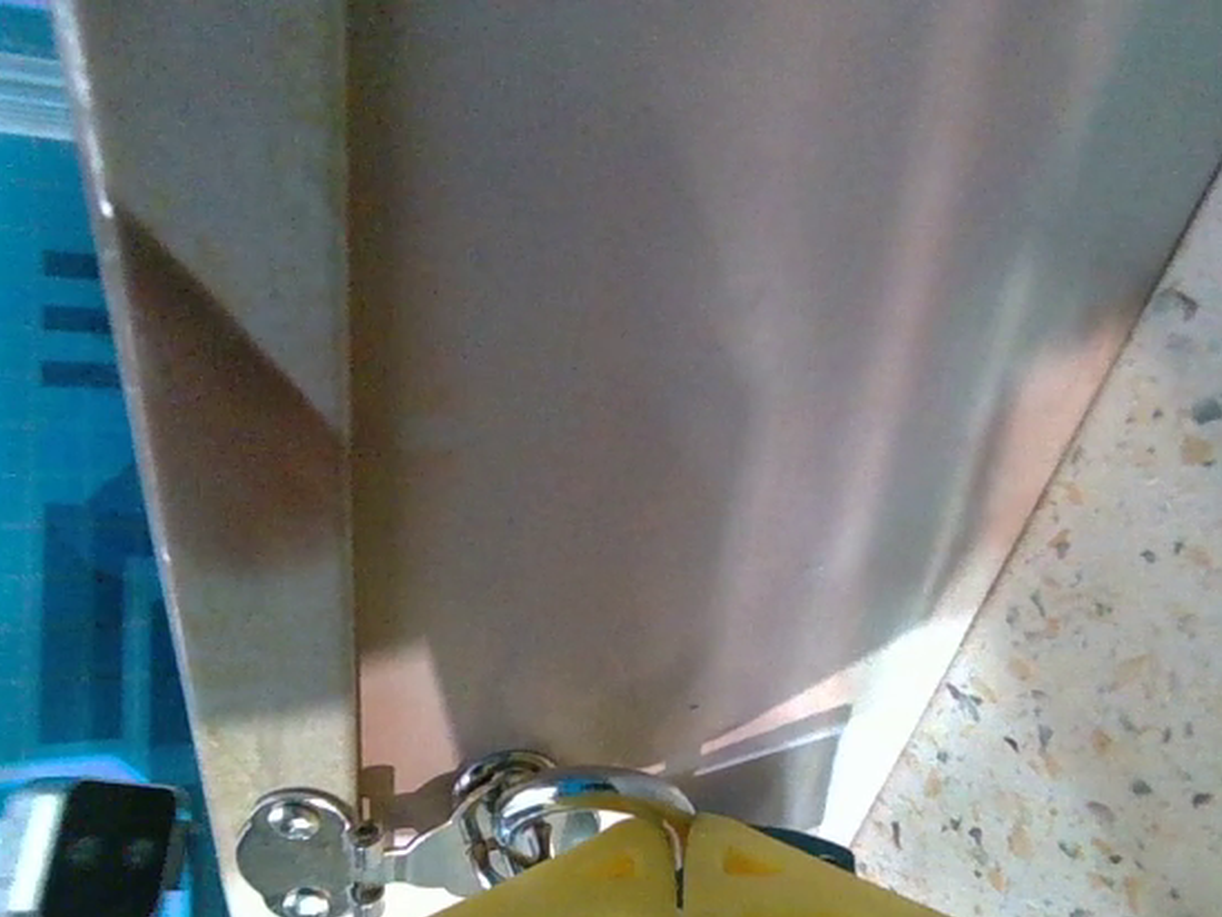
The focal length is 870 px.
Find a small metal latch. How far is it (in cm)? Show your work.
Position in the image: (317, 862)
Edges: (241, 871), (681, 793)
Apparent size = √((681 - 241)² + (871 - 793)²) = 447 px
Real size ≈ 4.9 cm
Distance from the camera = focal length × real size / apparent size = 870 × 4.9 / 447 = 9.5 cm
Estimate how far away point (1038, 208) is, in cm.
6.6
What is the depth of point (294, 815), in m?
0.090
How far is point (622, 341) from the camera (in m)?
0.064
